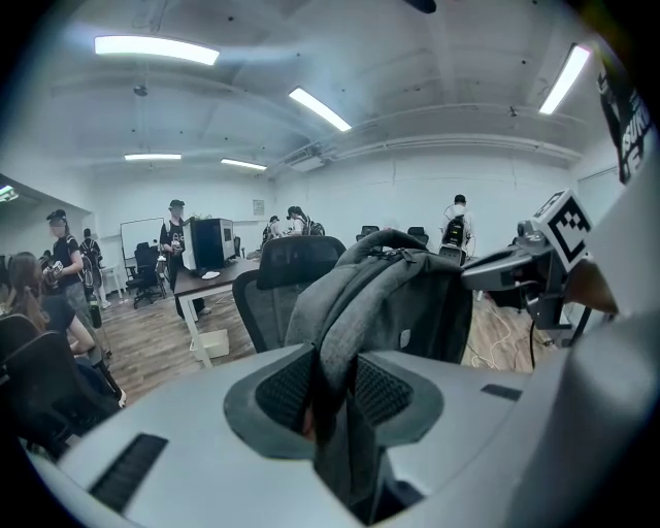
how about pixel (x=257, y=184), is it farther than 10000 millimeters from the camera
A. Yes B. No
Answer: B
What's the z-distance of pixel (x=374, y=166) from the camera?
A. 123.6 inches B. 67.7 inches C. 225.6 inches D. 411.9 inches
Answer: A
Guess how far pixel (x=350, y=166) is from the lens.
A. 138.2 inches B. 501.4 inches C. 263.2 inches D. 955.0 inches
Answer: A
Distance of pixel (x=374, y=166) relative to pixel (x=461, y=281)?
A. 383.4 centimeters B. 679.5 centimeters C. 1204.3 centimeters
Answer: A
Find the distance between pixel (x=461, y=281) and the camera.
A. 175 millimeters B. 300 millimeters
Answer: A
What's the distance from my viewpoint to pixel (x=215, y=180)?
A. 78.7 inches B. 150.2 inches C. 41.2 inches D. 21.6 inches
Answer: B
